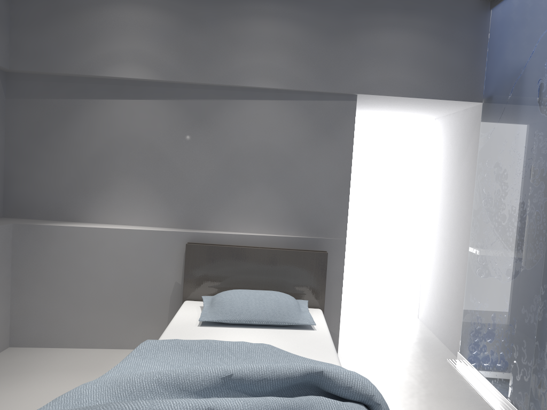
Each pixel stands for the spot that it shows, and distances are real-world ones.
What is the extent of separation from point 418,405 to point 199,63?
275 centimetres

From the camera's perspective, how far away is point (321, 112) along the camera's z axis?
11.7 ft

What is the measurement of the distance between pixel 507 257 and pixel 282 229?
156cm

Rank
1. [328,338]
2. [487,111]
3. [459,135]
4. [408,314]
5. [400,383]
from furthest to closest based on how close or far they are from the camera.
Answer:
[408,314] > [459,135] > [487,111] > [400,383] > [328,338]

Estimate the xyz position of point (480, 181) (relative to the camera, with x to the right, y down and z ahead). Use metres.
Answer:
(1.53, -0.18, 3.50)

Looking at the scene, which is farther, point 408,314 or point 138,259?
point 408,314

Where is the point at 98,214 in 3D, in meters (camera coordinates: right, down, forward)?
(-1.34, 0.07, 3.63)

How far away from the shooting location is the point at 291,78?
351cm

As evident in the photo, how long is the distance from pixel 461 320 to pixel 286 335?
169cm

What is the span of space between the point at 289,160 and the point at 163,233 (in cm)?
109

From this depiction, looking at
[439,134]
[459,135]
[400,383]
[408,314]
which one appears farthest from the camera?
[408,314]

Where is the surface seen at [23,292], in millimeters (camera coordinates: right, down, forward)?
(-1791, 630, 3398)

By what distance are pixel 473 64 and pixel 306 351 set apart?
8.11 feet

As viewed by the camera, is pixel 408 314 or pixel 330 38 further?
pixel 408 314

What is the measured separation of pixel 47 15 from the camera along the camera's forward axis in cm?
342

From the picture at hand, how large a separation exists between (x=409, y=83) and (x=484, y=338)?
1.91 m

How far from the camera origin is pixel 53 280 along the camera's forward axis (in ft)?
11.2

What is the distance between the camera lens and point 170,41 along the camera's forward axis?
3.46 m

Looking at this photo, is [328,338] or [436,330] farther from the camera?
[436,330]

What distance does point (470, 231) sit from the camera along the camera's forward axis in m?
3.61

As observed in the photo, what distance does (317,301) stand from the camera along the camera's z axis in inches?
135

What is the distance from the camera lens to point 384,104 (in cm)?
395

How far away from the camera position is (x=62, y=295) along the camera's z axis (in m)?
3.43
